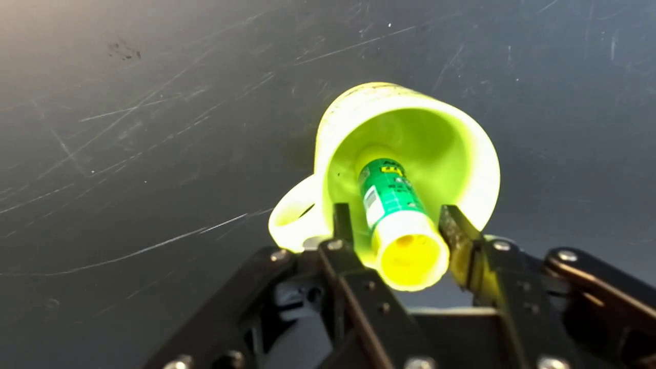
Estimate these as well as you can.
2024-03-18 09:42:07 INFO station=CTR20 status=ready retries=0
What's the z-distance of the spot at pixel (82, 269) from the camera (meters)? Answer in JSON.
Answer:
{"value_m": 0.290}
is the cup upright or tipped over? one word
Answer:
tipped
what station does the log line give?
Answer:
CTR20
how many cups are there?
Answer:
just one
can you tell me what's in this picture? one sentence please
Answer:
a robot gripper is reaching toward a yellow-green cup with a green glue stick in it, on a scratched dark surface.
